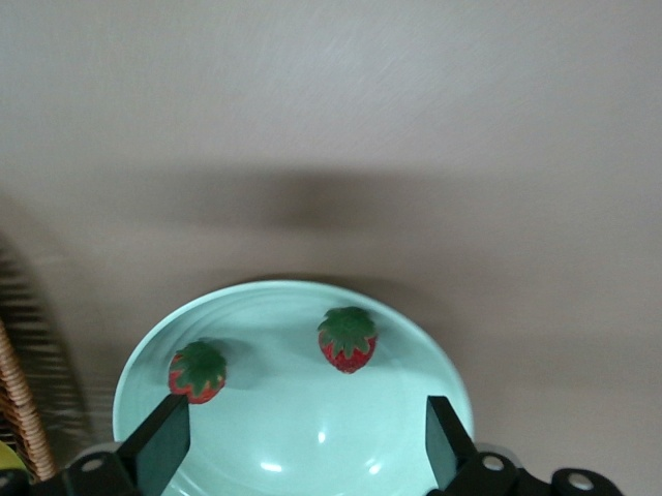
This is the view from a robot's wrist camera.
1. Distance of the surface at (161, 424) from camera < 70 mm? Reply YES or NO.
NO.
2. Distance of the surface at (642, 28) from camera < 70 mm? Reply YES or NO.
NO.
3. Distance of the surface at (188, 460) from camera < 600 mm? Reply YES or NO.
YES.
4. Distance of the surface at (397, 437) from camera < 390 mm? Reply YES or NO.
YES.
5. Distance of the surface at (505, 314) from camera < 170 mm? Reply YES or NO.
NO.
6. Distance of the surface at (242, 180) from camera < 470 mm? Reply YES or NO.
YES.
